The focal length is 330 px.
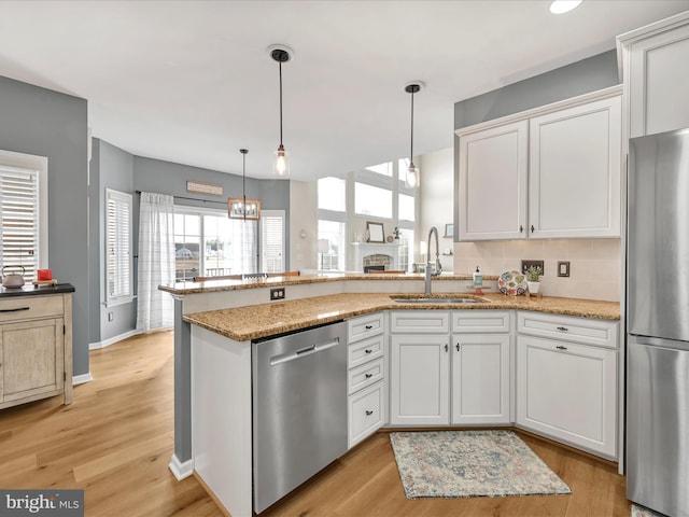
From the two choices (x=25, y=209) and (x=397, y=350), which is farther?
(x=25, y=209)

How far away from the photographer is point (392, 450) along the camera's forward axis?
2154mm

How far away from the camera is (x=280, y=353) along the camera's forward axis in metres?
1.58

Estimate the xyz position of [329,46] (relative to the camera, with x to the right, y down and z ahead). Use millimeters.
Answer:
(-103, -1494, 2332)

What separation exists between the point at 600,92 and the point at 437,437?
2.60 m

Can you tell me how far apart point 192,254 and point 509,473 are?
561 centimetres

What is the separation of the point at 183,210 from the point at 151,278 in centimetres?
133

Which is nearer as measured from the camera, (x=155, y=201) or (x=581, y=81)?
(x=581, y=81)

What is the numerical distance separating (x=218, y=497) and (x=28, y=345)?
6.78ft

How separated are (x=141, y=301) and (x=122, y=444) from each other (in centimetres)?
336

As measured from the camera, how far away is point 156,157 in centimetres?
536

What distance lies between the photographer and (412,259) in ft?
35.2

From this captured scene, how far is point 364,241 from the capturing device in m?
8.57

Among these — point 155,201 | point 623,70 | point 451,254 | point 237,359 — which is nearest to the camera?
point 237,359

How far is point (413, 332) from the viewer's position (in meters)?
2.30

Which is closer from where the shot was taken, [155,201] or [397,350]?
[397,350]

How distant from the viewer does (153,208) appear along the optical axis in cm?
530

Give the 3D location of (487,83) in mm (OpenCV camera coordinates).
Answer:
(1230, -1509, 2848)

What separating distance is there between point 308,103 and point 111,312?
3913mm

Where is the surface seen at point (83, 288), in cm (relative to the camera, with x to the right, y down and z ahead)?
(-252, 29, 319)

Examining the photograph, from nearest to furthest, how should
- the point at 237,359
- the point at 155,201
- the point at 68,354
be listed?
the point at 237,359, the point at 68,354, the point at 155,201

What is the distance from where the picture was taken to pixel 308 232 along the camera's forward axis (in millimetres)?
7215

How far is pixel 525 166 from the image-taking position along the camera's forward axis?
258 centimetres
